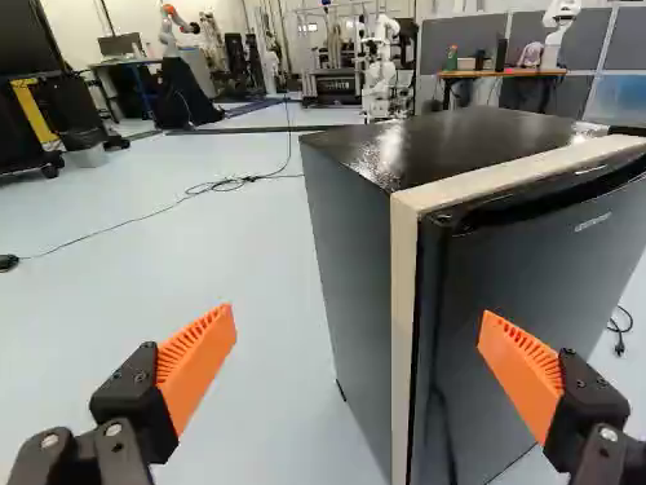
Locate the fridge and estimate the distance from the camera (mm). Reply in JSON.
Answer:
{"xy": [357, 234], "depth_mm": 447}

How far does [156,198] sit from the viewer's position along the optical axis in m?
2.718

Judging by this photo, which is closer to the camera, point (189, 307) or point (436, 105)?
point (189, 307)

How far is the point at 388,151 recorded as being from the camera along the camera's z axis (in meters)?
0.455

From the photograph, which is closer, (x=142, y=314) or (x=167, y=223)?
(x=142, y=314)

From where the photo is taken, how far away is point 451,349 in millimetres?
354

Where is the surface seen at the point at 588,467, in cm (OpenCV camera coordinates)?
(8.0, 6.8, 8.1)

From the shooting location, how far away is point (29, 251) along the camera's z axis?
2131mm

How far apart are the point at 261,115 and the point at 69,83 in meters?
2.712

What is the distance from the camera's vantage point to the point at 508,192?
0.306 meters

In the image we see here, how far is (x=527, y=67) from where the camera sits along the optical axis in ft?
8.675

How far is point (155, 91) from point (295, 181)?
168.42 inches

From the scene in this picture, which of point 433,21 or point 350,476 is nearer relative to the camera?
point 350,476

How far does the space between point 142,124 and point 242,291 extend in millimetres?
5528

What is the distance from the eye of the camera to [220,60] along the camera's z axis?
22.974ft

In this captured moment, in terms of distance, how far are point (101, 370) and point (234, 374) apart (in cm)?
50.9

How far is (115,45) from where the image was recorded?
17.868 ft

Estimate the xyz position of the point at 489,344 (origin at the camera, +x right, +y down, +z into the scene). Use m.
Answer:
(0.094, 0.058, 0.163)
